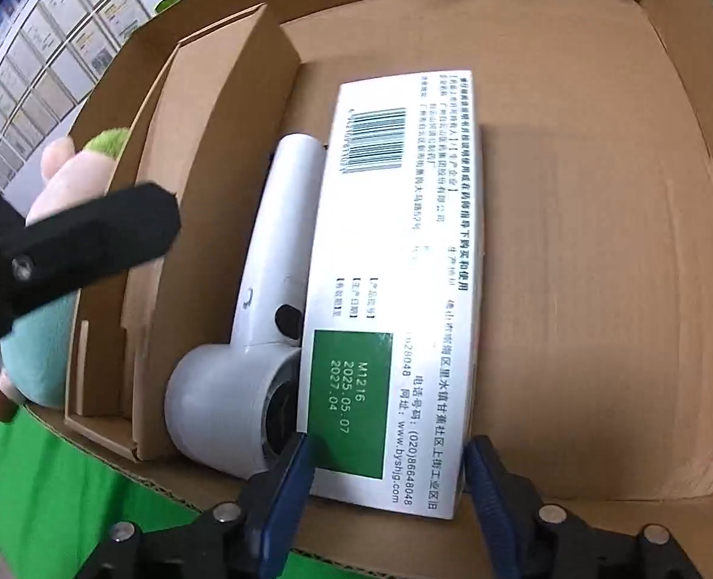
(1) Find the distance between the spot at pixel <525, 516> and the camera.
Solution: ~6.4 cm
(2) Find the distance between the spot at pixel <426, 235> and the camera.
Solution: ~11.6 cm
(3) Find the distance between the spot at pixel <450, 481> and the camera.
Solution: ~9.5 cm
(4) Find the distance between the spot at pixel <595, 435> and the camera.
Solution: ~11.0 cm
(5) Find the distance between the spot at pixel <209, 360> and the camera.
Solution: ~12.8 cm
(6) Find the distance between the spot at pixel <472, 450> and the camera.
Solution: ~9.4 cm
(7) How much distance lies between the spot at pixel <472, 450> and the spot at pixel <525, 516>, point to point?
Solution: ~3.1 cm
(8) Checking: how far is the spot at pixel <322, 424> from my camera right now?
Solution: ~11.3 cm
